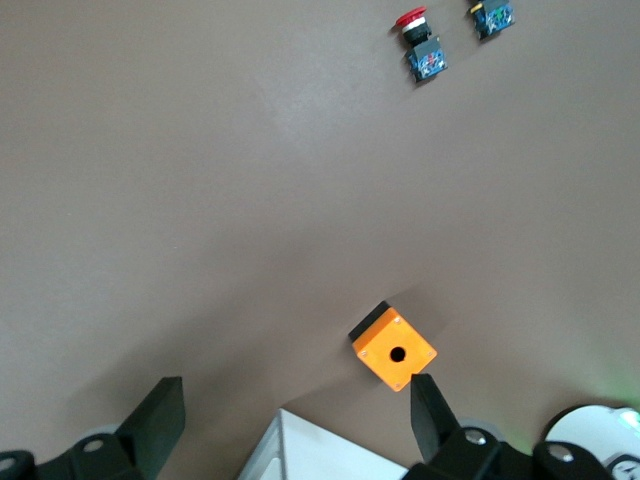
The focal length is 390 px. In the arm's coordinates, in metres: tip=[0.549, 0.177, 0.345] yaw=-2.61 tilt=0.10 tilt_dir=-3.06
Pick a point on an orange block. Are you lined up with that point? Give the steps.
Orange block: pixel (387, 344)
Spot straight below the gripper: (287, 245)
Error right in the image ≈ 0.120 m
Error up in the image ≈ -0.118 m
Image right, in the arm's axes = (cos(yaw), sin(yaw)) = (cos(-2.61), sin(-2.61)) = (-0.862, -0.507)
Image up, in the arm's axes = (-sin(yaw), cos(yaw)) = (0.507, -0.862)
Move = error right × image right + error up × image up = 0.120 × (-0.862, -0.507) + (-0.118) × (0.507, -0.862) = (-0.163, 0.041) m
Goal = tip + move = (0.549, 0.177) + (-0.163, 0.041) = (0.386, 0.218) m
Distance to move = √((-0.163)² + 0.041²) = 0.168 m
Lined up (within 0.02 m)? 0.168 ≥ 0.02, so no
